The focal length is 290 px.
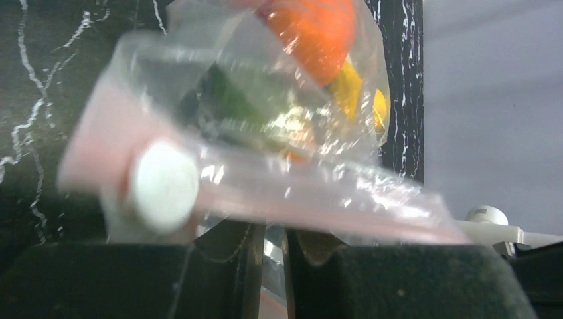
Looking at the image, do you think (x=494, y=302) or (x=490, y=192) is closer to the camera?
(x=494, y=302)

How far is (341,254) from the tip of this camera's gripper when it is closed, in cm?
11.4

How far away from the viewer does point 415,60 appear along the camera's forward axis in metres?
0.596

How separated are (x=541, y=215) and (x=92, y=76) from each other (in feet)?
2.284

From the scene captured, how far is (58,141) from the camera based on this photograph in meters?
0.162

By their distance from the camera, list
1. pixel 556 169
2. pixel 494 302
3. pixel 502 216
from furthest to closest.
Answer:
pixel 556 169
pixel 502 216
pixel 494 302

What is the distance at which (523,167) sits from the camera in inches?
21.07

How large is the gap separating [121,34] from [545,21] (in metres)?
0.717

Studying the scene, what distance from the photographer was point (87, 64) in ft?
0.572

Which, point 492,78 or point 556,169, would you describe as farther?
point 492,78

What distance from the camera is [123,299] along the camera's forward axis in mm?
30

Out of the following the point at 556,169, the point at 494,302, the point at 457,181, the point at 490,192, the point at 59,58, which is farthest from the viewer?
the point at 457,181

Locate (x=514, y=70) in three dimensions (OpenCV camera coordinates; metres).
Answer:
(0.469, -0.182, 0.558)

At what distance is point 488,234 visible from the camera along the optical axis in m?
0.280

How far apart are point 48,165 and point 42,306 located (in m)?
0.166

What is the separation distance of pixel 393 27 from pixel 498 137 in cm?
30.8

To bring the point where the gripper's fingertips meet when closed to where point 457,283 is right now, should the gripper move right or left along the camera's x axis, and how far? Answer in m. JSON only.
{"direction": "right", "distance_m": 0.022}

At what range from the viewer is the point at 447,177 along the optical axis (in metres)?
0.626

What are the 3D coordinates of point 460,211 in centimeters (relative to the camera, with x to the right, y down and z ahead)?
(39.0, 10.3, 60.2)

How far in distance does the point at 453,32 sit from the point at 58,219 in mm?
784

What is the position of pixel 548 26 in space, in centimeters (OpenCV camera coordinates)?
(50.5, -25.1, 52.8)

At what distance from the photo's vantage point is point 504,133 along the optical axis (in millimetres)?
561

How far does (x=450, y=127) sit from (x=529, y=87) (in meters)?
0.148

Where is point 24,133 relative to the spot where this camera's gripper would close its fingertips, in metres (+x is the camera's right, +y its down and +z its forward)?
(-0.133, -0.033, 0.003)

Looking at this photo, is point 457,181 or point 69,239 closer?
point 69,239

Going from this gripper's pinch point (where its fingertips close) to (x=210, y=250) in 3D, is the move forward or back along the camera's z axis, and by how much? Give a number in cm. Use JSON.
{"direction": "back", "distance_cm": 7.6}

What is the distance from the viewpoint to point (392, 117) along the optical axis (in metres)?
0.498
